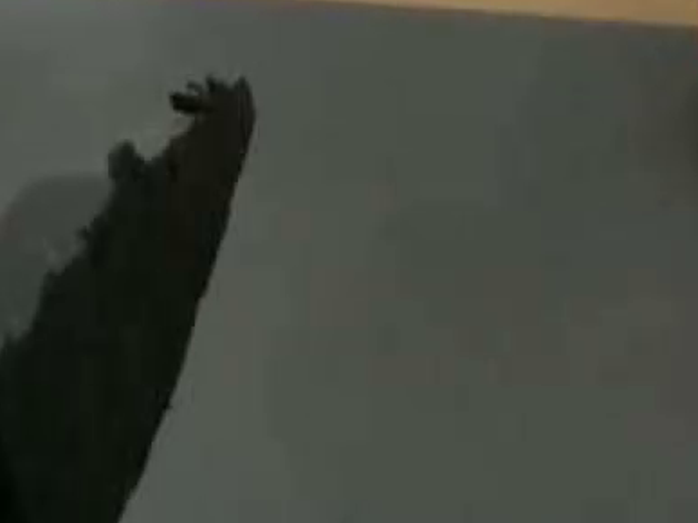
closer to viewer the spot at pixel (x=341, y=482) vs the spot at pixel (x=511, y=289) ... spot at pixel (x=341, y=482)
larger camera distance the spot at pixel (x=51, y=107) or the spot at pixel (x=215, y=109) ... spot at pixel (x=51, y=107)
range to the spot at pixel (x=514, y=195) (mm) ... 362
distance between the spot at pixel (x=51, y=107) and the spot at pixel (x=514, y=195) (mm) ... 255
farther from camera (the spot at pixel (x=670, y=118) vs the spot at pixel (x=670, y=186)) ... spot at pixel (x=670, y=118)
